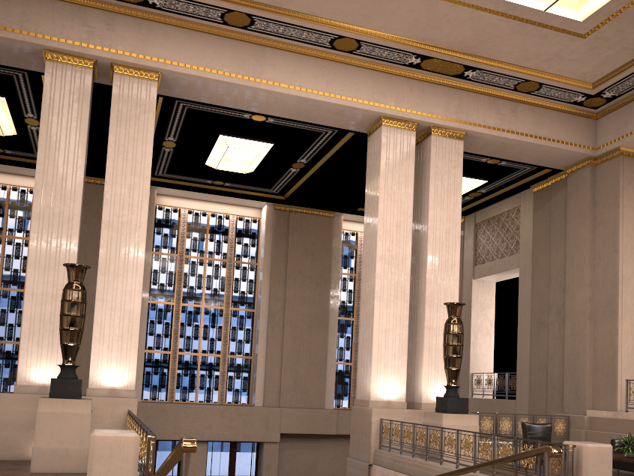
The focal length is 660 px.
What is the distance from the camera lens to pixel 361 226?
20233mm

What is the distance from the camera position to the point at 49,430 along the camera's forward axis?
8.38 m

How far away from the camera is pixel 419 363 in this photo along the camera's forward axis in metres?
12.2

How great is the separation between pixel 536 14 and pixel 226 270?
10701 mm

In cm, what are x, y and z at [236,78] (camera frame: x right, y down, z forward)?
(-137, -268, 1175)

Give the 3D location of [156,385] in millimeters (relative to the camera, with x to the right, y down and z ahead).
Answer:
(-4321, 3945, 17435)

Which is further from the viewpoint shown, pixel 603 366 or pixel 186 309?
pixel 186 309

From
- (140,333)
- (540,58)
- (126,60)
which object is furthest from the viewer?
(140,333)

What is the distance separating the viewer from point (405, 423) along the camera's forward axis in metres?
10.3

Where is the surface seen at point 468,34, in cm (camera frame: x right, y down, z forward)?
(255, -339, 1168)

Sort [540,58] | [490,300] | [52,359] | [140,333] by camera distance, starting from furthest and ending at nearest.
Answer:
[490,300]
[140,333]
[540,58]
[52,359]

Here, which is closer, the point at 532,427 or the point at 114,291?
the point at 114,291

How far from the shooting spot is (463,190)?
1662 centimetres

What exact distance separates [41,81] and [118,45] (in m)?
2.18

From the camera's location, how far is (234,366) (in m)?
18.2

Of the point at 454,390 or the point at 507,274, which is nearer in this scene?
the point at 454,390

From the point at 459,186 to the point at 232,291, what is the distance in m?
8.04

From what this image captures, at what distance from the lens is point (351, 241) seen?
2007 cm

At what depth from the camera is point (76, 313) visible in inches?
353

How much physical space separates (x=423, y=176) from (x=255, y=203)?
22.9 ft

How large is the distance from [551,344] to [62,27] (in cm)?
1134

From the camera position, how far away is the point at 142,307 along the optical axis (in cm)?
1719

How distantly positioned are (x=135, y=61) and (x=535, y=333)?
10218 mm
